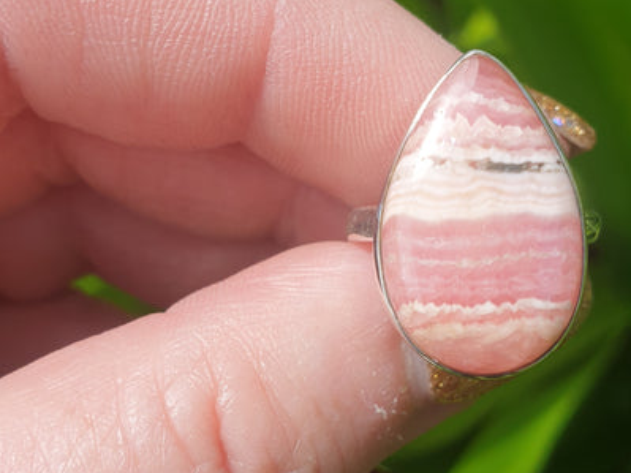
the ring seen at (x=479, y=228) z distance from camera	9.2cm
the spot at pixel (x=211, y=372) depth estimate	9.1cm
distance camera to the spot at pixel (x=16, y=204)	12.3cm
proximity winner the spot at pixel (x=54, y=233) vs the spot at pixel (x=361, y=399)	The spot at pixel (x=361, y=399)
